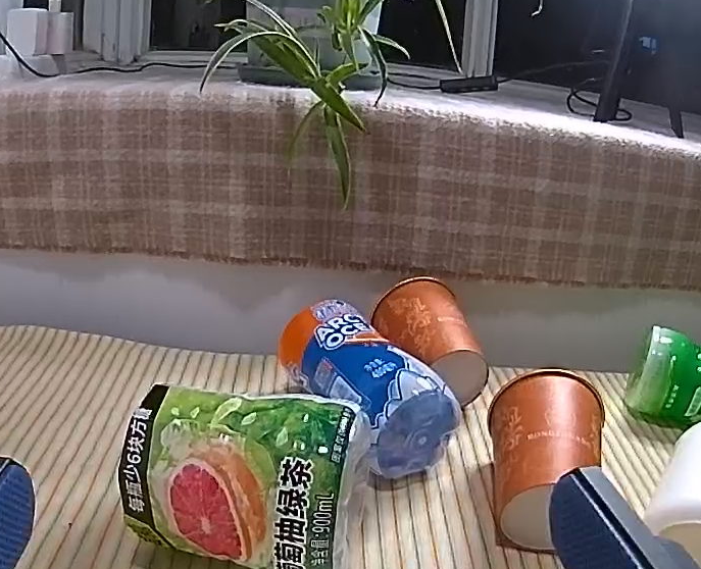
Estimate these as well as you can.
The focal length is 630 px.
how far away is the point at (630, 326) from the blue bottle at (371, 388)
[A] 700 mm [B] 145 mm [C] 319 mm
[C] 319 mm

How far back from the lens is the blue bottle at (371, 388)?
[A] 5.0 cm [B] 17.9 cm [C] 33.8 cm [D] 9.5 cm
[C] 33.8 cm

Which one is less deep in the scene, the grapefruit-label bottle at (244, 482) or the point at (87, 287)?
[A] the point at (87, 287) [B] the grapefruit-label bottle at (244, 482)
[B] the grapefruit-label bottle at (244, 482)

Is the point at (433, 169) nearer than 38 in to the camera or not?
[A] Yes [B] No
[A] Yes

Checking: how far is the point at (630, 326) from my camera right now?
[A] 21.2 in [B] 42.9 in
[A] 21.2 in

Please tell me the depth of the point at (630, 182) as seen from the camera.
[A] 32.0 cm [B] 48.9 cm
[B] 48.9 cm

